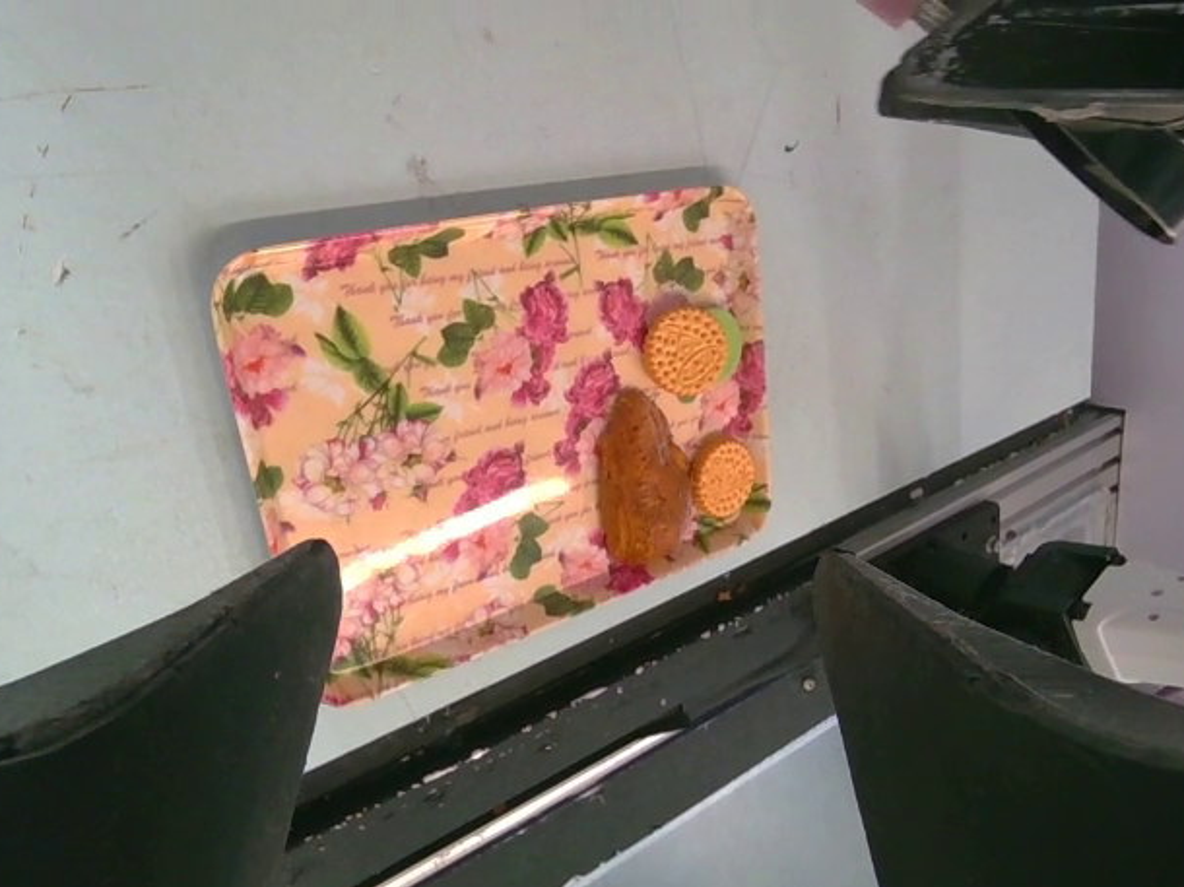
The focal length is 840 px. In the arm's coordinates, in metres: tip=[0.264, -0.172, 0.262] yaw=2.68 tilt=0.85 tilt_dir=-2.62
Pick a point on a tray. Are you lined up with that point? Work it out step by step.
Tray: pixel (429, 344)
Going straight down, the gripper lands at: (257, 407)
Gap right in the picture ≈ 0.080 m
Gap up in the picture ≈ 0.024 m
Picture right, in the arm's axes = (cos(yaw), sin(yaw)) = (cos(2.68), sin(2.68)) = (-0.895, 0.445)
Picture up, in the arm's axes = (-sin(yaw), cos(yaw)) = (-0.445, -0.895)
Move = gap right × picture right + gap up × picture up = 0.080 × (-0.895, 0.445) + 0.024 × (-0.445, -0.895) = (-0.082, 0.014) m
New position = tip + move = (0.264, -0.172) + (-0.082, 0.014) = (0.182, -0.158) m
Distance to move = √((-0.082)² + 0.014²) = 0.083 m
Lined up (within 0.02 m)? 0.083 ≥ 0.02, so no
